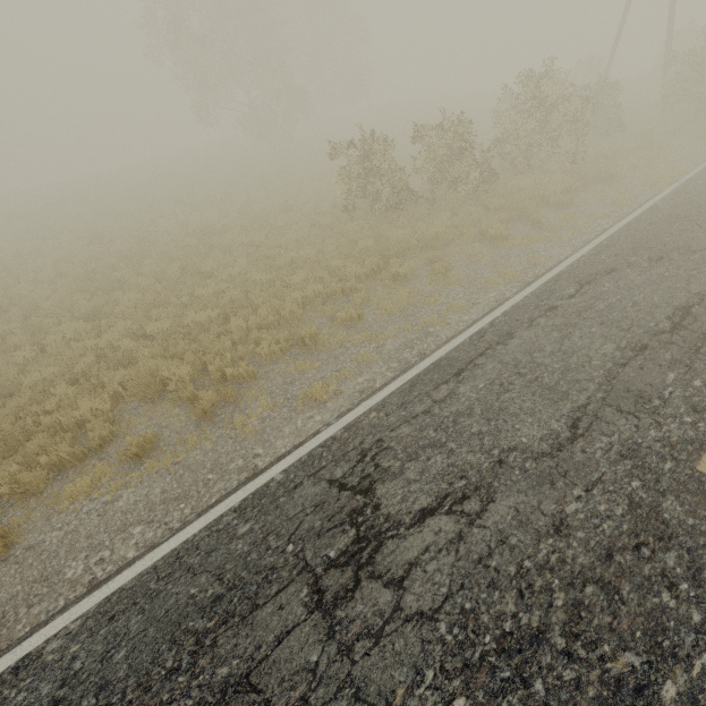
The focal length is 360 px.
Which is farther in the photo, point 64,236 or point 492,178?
point 64,236

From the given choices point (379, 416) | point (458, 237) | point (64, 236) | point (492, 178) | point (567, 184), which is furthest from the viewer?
point (64, 236)

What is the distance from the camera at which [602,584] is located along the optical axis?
10.9 ft

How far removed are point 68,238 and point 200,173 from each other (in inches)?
472

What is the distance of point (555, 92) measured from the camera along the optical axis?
41.0 feet

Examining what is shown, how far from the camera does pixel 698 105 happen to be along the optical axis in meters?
15.5

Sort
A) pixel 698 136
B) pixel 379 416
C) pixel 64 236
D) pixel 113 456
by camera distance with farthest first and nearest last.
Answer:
pixel 64 236 → pixel 698 136 → pixel 113 456 → pixel 379 416

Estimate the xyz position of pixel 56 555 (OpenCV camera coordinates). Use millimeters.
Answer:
(-3871, 2645, 4743)

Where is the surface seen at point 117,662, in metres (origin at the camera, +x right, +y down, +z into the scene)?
(-2.28, 2.99, 3.52)

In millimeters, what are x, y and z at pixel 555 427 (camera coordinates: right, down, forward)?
(2640, 971, 4711)

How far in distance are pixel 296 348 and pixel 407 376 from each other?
261 centimetres

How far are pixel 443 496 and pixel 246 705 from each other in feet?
8.61

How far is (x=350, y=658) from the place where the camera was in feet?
10.5

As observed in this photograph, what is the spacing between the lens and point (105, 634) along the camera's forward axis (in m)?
3.75

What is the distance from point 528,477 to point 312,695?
3026 millimetres

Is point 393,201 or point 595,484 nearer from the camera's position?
point 595,484

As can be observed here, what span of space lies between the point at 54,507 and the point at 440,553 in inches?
218

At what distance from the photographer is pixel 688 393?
4.78 metres

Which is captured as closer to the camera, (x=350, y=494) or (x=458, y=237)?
(x=350, y=494)

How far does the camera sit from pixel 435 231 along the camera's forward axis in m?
10.00

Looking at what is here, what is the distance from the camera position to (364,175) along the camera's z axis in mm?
12239
